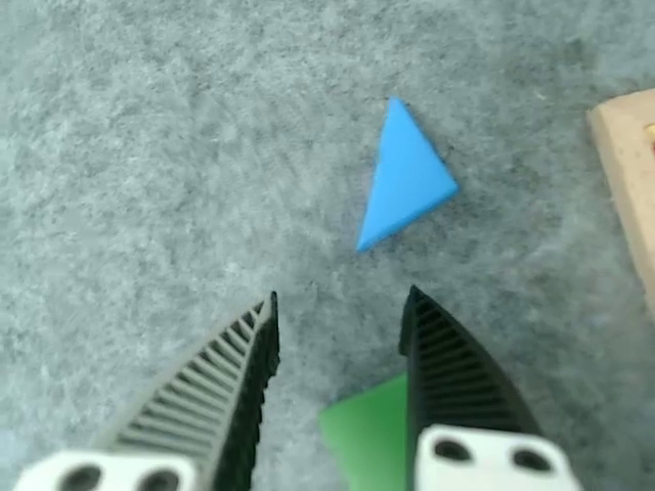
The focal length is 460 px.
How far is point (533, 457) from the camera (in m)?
0.075
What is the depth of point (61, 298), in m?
0.157
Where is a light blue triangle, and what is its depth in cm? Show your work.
Location: (404, 175)
Endpoints: (373, 173), (455, 191)
Size in the image = √((455 - 373)² + (191 - 173)²) = 84 px
Real size ≈ 2.5 cm
Depth = focal length × real size / size in the image = 460 × 2.5 / 84 = 13.7 cm
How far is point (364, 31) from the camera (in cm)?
15.4
